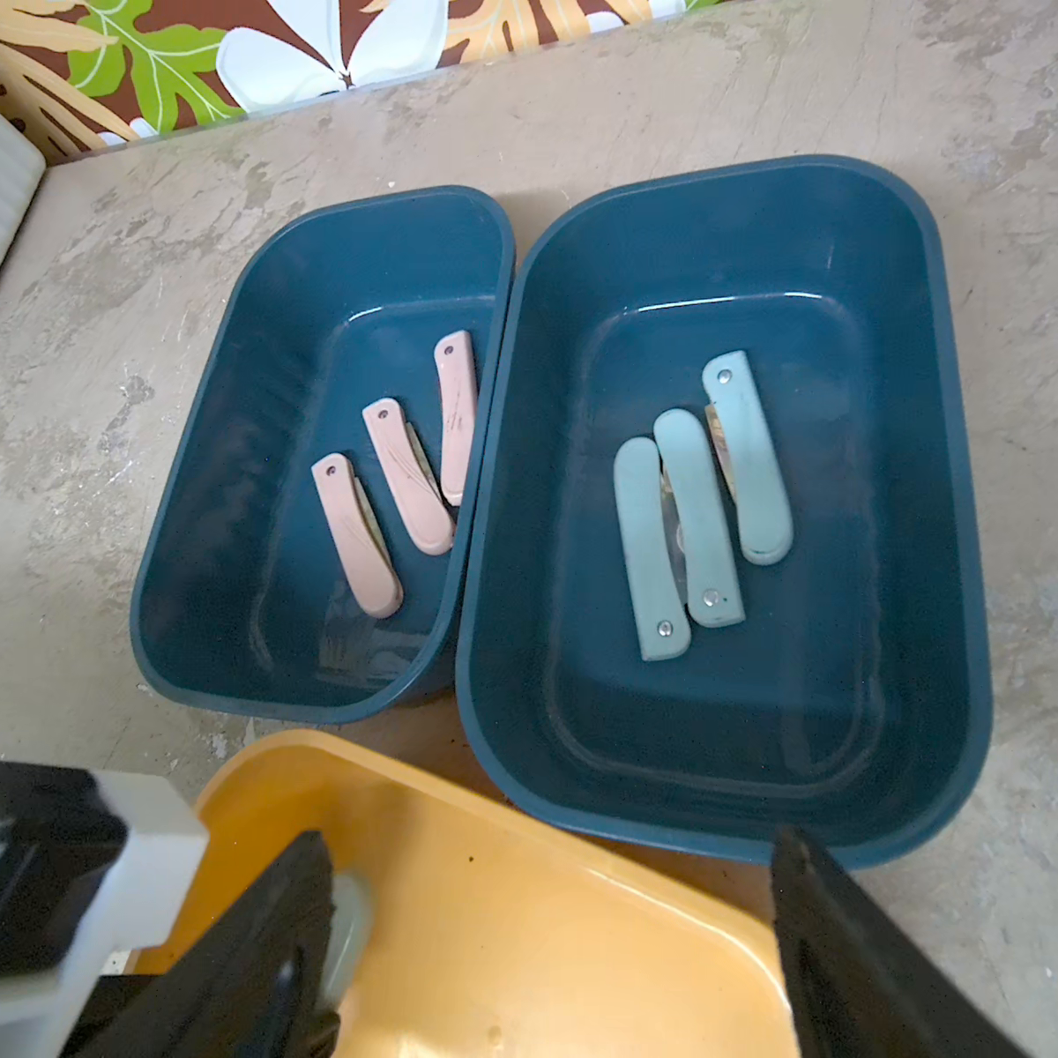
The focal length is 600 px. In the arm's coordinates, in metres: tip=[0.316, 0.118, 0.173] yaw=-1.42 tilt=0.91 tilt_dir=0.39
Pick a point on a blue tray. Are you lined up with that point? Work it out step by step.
Blue tray: at (816, 718)
Spot straight below the gripper: (641, 839)
Gap right in the image ≈ 0.060 m
Gap up in the image ≈ 0.037 m
Image right, in the arm's axes = (cos(yaw), sin(yaw)) = (cos(-1.42), sin(-1.42)) = (0.150, -0.989)
Image up, in the arm's axes = (-sin(yaw), cos(yaw)) = (0.989, 0.150)
Move = gap right * image right + gap up * image up = 0.060 * (0.150, -0.989) + 0.037 * (0.989, 0.150) = (0.046, -0.054) m
Target = tip + move = (0.316, 0.118) + (0.046, -0.054) = (0.362, 0.064) m
Length of the move = sqrt(0.046^2 + (-0.054)^2) = 0.071 m
Lined up (within 0.02 m)? 0.071 >= 0.02, so no
